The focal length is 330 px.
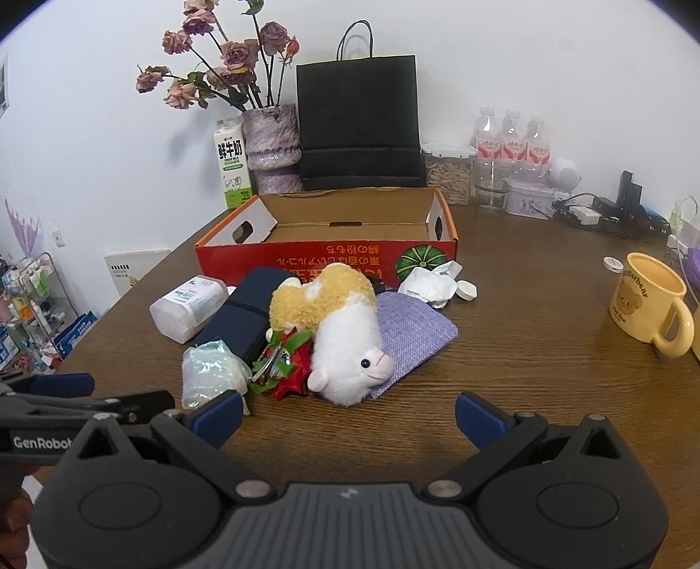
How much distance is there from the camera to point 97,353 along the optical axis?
332 mm

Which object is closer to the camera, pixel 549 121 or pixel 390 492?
pixel 390 492

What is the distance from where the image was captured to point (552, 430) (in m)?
0.074

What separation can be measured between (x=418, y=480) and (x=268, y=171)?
68.6 cm

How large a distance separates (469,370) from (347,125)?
548 millimetres

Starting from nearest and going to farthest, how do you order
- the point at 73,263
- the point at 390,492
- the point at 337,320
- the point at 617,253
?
the point at 390,492 → the point at 337,320 → the point at 617,253 → the point at 73,263

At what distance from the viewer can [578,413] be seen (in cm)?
21.7

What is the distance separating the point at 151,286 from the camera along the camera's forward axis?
1.550ft

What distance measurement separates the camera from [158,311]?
0.336 meters

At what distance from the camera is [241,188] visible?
2.483 feet

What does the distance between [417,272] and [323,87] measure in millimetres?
480

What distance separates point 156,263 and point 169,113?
0.554 m

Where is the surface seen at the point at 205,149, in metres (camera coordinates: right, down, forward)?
(-0.408, -0.394, 0.812)

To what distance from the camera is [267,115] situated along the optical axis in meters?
0.622

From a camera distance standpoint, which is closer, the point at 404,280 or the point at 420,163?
the point at 404,280

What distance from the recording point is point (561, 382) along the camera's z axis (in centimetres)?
25.0

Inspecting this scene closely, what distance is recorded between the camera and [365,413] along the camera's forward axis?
248 mm

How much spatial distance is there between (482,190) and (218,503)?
2.250 feet

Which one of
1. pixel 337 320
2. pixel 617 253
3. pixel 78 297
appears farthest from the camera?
pixel 78 297

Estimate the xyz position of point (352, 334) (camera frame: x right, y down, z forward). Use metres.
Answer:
(0.002, 0.038, 0.245)

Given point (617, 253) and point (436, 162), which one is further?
point (436, 162)

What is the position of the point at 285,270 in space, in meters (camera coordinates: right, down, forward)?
(-0.074, -0.017, 0.368)

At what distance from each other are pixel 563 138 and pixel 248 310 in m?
0.783
